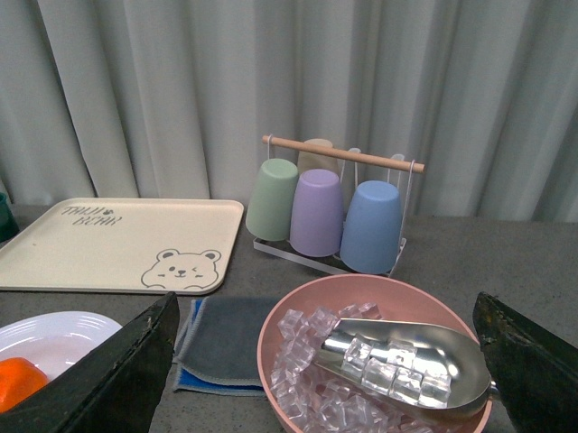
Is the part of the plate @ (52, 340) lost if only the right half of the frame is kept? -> yes
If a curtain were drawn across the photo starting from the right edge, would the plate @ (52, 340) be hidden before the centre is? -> no
